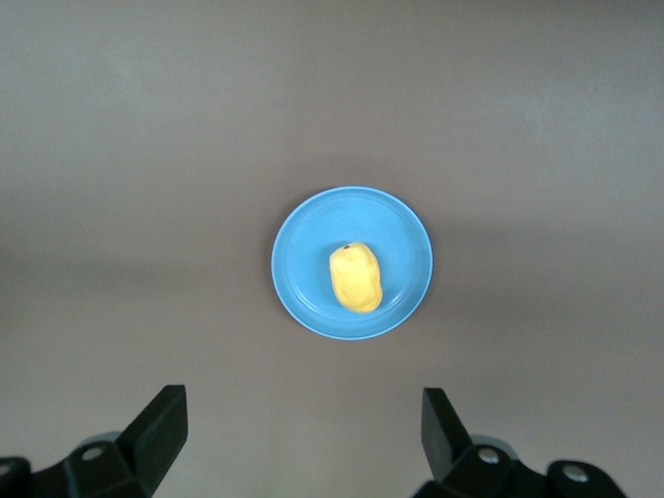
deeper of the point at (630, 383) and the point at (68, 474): the point at (630, 383)
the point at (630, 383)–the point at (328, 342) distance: 43 cm
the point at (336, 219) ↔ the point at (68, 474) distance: 41 cm
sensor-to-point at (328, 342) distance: 54 cm
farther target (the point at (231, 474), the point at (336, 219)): the point at (231, 474)
